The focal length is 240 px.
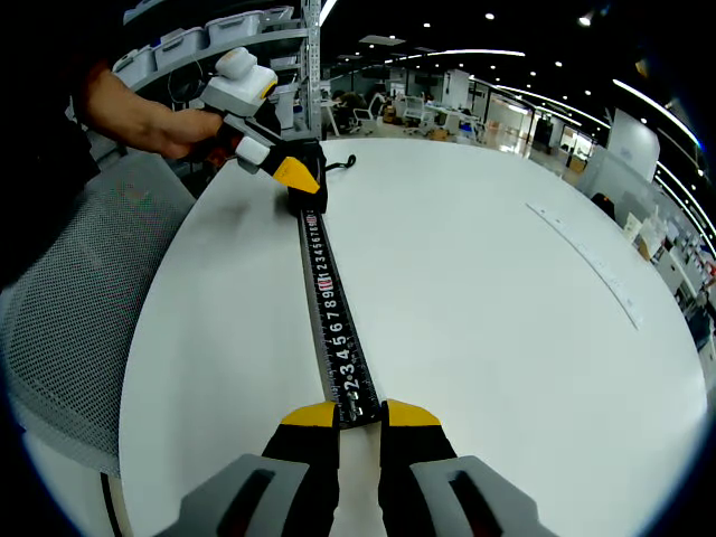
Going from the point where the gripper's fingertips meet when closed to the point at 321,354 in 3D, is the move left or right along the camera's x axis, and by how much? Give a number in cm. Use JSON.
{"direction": "left", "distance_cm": 2.9}

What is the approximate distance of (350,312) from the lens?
164mm

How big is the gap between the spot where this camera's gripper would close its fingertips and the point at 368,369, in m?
0.018

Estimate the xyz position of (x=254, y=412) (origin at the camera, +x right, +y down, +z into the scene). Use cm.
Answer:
(-6.5, 7.8, 11.8)

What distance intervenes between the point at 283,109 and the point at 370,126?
3548mm

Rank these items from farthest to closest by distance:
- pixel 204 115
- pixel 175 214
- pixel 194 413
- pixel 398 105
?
pixel 398 105 > pixel 175 214 > pixel 204 115 > pixel 194 413

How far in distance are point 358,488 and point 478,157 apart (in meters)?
0.710

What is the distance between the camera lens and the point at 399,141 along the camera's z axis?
0.594 m

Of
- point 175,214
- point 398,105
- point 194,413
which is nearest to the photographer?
point 194,413

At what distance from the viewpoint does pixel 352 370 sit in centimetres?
12.5

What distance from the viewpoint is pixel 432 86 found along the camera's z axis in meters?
3.981

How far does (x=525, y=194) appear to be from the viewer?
363 mm

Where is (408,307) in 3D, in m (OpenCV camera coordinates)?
(0.036, 0.017, 0.176)

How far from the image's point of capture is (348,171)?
38.8 centimetres

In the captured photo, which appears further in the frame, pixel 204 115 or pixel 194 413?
pixel 204 115

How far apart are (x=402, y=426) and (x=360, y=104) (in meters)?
5.019

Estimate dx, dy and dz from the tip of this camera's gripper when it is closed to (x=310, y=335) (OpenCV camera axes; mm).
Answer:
(-39, -26, 34)

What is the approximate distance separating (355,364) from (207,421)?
4.14 inches

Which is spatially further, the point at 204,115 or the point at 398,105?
the point at 398,105

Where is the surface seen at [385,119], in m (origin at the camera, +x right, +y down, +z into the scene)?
(0.507, -3.488, 4.111)

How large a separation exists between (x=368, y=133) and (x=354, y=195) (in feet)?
13.652

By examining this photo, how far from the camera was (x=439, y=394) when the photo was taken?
0.129 m

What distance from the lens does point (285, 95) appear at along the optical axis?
3.008 ft

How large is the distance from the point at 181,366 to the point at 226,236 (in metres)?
0.170

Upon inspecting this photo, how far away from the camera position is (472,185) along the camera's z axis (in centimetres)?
36.0

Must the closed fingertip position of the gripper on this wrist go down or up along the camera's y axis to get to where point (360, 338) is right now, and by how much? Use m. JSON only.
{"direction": "up", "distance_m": 0.025}

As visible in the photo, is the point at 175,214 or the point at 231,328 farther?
the point at 175,214
